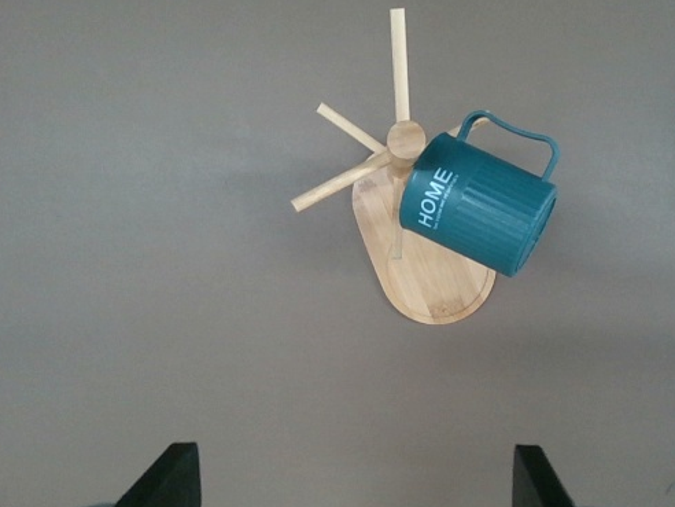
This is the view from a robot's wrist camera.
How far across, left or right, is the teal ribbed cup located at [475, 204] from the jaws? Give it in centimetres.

Probably 7.0 cm to the right.

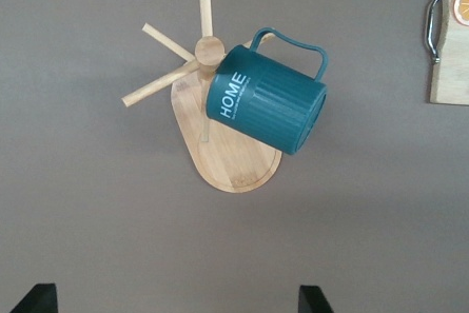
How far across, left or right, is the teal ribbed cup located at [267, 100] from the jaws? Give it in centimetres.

Probably 6.8 cm to the right.

